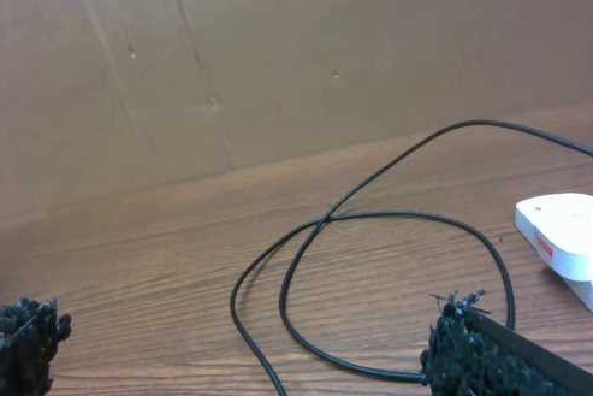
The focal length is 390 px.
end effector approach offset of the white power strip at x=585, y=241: 15.0 cm
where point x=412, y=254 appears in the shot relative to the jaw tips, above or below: above
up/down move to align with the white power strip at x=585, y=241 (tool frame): 7.7 cm down
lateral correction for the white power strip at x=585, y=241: 22.7 cm to the right
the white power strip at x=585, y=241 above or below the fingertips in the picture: above
